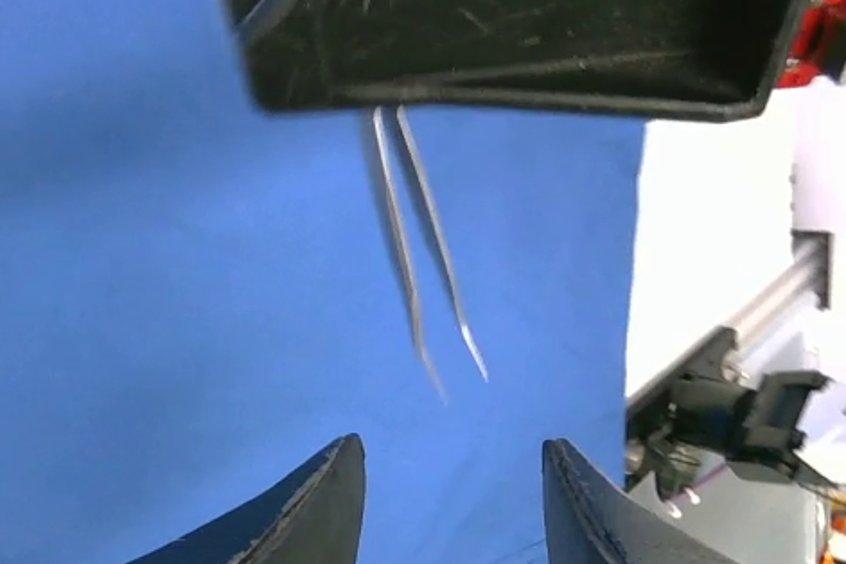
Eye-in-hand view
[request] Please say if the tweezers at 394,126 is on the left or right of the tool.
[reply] With respect to the fingers, the tweezers at 394,126 is located on the left.
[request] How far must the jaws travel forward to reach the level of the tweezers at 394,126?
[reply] The gripper's remaining advance to be level with the tweezers at 394,126 is 247mm.
